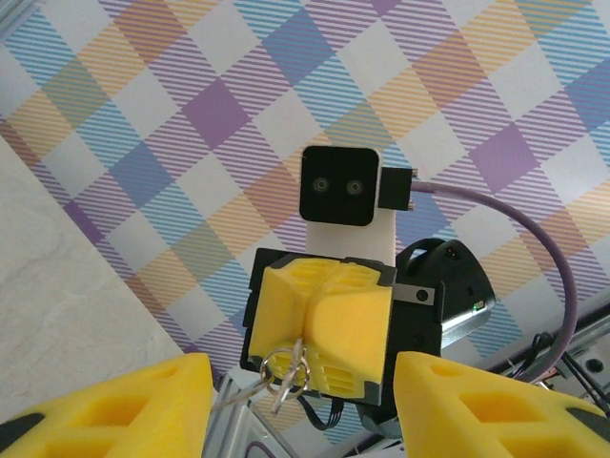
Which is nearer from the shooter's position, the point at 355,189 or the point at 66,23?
the point at 355,189

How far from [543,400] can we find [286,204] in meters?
0.616

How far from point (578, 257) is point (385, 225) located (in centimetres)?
65.0

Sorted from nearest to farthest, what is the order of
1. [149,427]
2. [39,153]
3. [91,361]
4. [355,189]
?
[149,427] → [355,189] → [91,361] → [39,153]

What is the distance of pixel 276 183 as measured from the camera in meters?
0.666

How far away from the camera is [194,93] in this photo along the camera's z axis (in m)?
0.640

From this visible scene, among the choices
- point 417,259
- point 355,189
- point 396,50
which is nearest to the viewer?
point 355,189

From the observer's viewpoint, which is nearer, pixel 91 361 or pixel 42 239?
pixel 91 361

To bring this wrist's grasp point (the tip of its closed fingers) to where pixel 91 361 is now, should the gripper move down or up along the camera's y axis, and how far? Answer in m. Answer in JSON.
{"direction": "down", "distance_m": 0.139}

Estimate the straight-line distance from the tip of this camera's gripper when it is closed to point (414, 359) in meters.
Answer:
0.027

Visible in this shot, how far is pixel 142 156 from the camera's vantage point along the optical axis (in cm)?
66.7

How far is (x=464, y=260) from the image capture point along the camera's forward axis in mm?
258

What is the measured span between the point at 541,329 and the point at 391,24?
2.008 feet

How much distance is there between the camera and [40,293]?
49.1 centimetres

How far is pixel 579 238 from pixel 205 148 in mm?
681

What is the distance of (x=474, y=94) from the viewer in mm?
616

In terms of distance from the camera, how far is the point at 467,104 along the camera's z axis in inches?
24.38

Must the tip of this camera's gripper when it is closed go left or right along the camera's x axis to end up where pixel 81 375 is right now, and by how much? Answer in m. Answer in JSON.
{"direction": "left", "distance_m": 0.277}

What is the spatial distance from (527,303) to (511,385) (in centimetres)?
73.5

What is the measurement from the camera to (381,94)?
2.048ft

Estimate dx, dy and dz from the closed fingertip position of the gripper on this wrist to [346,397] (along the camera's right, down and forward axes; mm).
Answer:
(17, 29, 50)

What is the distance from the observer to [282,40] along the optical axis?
61.4cm

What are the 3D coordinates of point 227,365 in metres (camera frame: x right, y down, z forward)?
(-0.144, 0.271, 0.745)

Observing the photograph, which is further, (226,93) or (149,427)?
(226,93)

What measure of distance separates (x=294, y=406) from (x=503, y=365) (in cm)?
41.4

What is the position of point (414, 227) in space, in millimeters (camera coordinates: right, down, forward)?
(205, -5, 669)

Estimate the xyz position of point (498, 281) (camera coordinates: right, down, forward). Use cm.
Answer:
(36.6, 9.5, 68.3)
